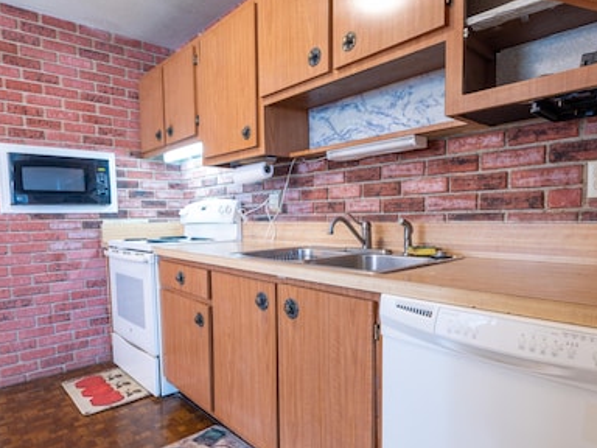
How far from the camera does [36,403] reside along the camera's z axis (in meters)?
2.10

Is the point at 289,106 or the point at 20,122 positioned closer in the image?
the point at 289,106

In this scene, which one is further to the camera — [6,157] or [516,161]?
[6,157]

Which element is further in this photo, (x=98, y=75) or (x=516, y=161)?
(x=98, y=75)

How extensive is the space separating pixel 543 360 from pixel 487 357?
11cm

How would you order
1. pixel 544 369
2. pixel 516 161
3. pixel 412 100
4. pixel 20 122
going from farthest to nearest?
1. pixel 20 122
2. pixel 412 100
3. pixel 516 161
4. pixel 544 369

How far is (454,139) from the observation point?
1.56m

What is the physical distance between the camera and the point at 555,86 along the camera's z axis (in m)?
1.05

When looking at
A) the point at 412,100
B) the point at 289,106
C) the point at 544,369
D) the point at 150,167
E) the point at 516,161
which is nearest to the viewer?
the point at 544,369

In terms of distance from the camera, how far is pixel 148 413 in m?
2.00

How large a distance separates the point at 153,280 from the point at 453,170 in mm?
1622

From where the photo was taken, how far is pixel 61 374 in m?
2.51

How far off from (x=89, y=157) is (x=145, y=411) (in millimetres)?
1722

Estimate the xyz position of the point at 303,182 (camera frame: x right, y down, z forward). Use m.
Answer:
(0.02, -0.22, 2.17)

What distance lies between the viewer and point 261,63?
1878mm

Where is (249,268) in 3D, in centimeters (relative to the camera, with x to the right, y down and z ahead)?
(-19, 17, 148)

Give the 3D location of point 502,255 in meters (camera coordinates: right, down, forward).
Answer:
(0.70, 0.12, 1.39)

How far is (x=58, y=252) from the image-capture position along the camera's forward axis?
8.37 feet

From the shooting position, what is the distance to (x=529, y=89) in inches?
42.9

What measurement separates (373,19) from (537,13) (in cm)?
50

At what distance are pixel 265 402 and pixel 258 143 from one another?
1.17 meters

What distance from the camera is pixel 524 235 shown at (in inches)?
53.0

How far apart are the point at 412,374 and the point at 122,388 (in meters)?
1.99
